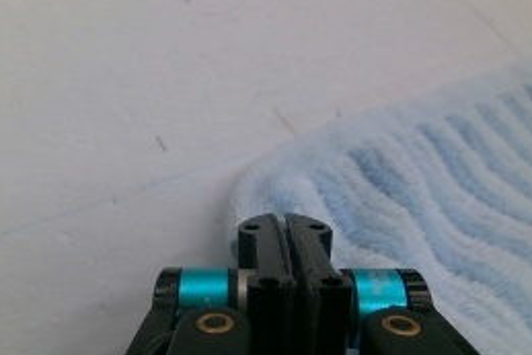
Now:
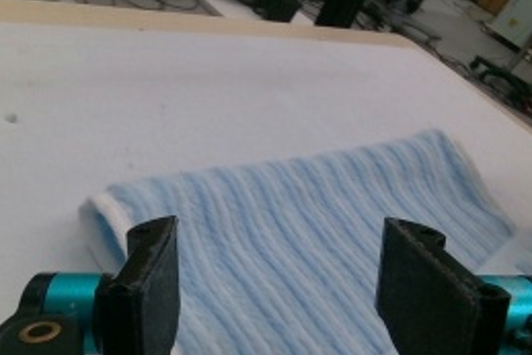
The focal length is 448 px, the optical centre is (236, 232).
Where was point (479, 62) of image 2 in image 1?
out of view
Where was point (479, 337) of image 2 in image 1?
on the gripper
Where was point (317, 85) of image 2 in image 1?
out of view
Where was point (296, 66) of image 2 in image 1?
out of view
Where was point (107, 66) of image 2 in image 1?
out of view
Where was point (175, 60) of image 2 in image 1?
out of view
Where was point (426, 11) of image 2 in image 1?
out of view
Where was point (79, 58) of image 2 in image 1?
out of view
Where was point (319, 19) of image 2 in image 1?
out of view
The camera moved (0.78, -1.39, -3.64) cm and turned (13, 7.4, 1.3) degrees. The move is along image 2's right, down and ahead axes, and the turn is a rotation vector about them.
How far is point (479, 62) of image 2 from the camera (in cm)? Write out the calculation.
Match in image 1: out of view, so can't triangulate
Depth ≈ 311.6 cm
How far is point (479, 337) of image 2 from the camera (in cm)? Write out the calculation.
Match in image 1: it moves with the camera, so can't triangulate
Depth ≈ 6.9 cm
